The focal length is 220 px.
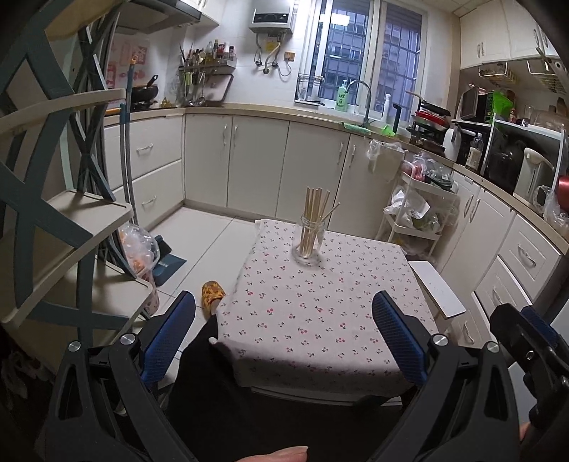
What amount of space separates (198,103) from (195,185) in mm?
732

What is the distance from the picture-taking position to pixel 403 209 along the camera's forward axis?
1097mm

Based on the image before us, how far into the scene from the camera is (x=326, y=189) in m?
1.390

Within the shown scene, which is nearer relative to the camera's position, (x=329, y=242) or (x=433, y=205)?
(x=329, y=242)

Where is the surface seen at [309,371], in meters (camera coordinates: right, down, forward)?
(0.046, 0.260, 0.347)

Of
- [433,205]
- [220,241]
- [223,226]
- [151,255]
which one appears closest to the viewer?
[151,255]

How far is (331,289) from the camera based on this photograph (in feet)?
1.755

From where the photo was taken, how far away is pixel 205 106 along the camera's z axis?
61.06 inches

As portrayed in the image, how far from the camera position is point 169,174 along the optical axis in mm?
1346

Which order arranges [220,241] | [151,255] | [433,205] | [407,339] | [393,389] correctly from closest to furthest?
[407,339]
[393,389]
[151,255]
[433,205]
[220,241]

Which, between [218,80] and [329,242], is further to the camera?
[218,80]

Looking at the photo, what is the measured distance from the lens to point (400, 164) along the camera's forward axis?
110.7cm

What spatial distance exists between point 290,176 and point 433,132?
1.098 meters

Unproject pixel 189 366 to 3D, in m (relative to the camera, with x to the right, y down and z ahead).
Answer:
(-0.182, 0.261, 0.335)

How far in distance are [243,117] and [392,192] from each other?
3.459 ft

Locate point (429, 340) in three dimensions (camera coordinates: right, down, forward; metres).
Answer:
(0.058, 0.044, 0.066)

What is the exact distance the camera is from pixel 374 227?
1433 mm

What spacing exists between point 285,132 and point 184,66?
1.227 m

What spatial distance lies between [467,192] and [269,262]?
1.203m

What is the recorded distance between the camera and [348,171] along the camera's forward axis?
129.5 centimetres

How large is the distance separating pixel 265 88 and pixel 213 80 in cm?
47.2

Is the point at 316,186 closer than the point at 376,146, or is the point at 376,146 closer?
the point at 376,146

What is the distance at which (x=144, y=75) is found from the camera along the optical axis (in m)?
1.208
